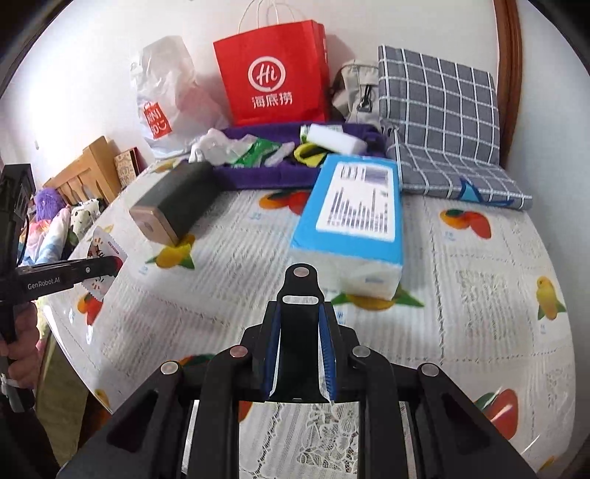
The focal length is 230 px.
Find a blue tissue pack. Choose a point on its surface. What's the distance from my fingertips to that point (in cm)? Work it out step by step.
Where the fingertips would meet: pixel (301, 313), depth ≈ 12.9 cm
Blue tissue pack: pixel (354, 217), depth ≈ 18.4 cm
Ahead = object depth - fingertip depth = 18.4 - 12.9 = 5.5 cm
Right of the fingertips ≈ 4.4 cm
Down from the fingertips ≈ -6.4 cm
Distance = √(ahead² + right² + down²) = √(5.5² + 4.4² + (-6.4)²) = 9.5 cm
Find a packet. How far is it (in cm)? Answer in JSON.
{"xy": [104, 251], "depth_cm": 16.7}
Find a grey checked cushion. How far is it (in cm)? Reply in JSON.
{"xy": [439, 96], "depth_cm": 28.8}
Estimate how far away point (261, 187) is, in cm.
32.6
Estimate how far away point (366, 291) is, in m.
0.191
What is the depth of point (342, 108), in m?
0.425
